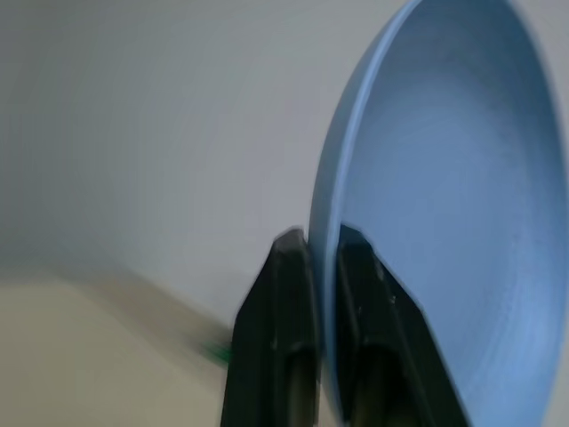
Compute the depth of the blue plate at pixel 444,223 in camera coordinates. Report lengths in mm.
Approximately 146 mm.
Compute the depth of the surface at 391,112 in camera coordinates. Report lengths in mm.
Approximately 122 mm.
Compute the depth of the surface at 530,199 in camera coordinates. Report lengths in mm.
Approximately 181 mm.
